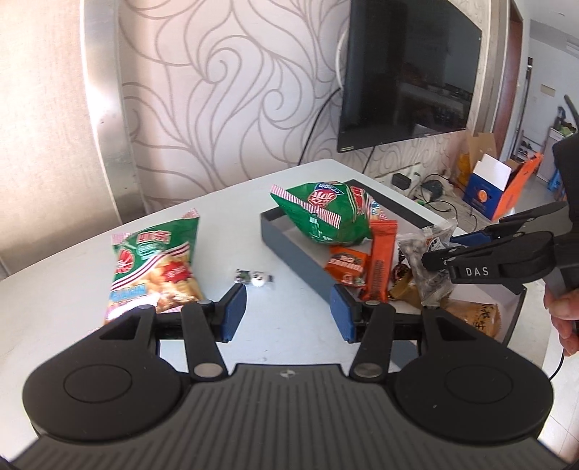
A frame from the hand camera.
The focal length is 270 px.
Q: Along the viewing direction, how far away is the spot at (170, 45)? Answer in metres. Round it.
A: 0.36 m
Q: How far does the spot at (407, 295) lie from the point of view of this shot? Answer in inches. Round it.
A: 10 in
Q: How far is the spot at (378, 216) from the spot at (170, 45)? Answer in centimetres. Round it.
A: 44 cm
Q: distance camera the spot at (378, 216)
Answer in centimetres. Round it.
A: 31 cm
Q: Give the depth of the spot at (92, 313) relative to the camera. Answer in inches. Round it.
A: 9 in
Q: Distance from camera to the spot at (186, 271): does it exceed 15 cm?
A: Yes
